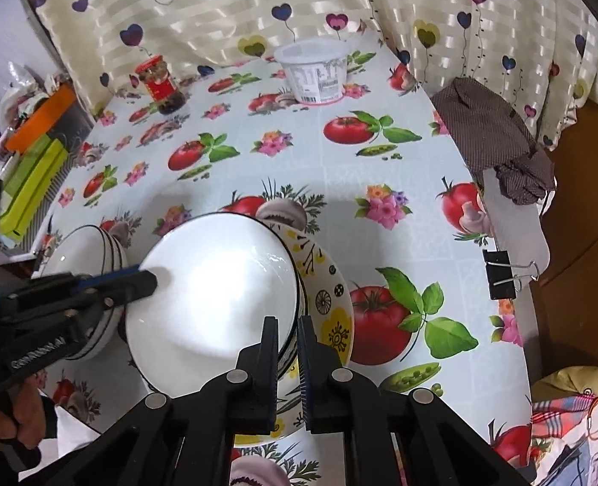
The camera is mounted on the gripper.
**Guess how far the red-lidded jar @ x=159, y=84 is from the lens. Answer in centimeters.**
Somewhere near 40.9 centimeters.

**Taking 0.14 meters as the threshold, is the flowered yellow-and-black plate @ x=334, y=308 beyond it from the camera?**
yep

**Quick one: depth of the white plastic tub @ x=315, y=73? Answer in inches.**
That's 12.5 inches.

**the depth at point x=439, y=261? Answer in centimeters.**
Approximately 21.8 centimeters.

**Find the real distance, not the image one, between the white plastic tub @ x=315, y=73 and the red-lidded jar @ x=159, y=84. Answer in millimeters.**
Estimated: 330 millimeters.

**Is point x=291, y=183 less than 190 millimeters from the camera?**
nope

